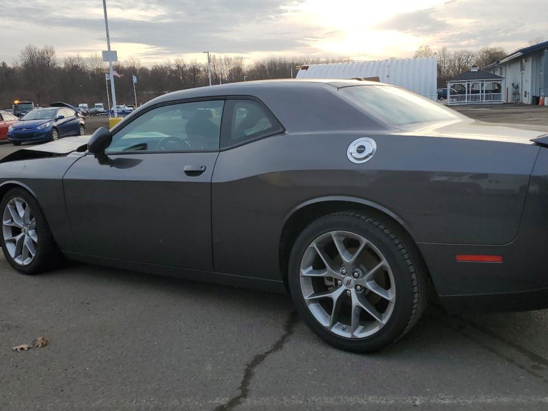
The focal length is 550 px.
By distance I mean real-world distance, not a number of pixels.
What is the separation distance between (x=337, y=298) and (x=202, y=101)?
5.40ft

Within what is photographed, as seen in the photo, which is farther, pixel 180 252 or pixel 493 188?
pixel 180 252

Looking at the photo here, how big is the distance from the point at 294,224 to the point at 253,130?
26.0 inches

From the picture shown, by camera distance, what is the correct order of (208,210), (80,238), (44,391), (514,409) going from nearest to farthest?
1. (514,409)
2. (44,391)
3. (208,210)
4. (80,238)

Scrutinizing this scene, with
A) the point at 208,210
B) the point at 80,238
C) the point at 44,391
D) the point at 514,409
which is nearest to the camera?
the point at 514,409

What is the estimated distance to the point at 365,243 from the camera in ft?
9.42

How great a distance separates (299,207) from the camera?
3091mm

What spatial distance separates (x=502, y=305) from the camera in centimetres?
265

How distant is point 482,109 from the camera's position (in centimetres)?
3653

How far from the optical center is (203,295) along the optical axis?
4.07 meters

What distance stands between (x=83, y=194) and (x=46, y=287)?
846mm

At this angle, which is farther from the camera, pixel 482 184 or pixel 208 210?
pixel 208 210

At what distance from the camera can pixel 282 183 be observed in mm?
3143

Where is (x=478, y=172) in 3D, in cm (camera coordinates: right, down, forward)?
(97, -16, 255)

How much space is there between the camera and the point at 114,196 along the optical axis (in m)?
3.99

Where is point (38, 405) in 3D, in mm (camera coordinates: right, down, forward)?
(-1130, 958, 2714)

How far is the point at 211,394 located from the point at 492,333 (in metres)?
1.64

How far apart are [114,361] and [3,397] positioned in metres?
0.56

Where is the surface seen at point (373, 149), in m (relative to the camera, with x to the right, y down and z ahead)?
(0.52, -0.30, 2.88)

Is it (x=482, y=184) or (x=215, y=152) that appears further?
(x=215, y=152)

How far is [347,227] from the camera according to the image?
290 centimetres

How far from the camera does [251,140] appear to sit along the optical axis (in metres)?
3.40

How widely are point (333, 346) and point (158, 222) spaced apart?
147 cm
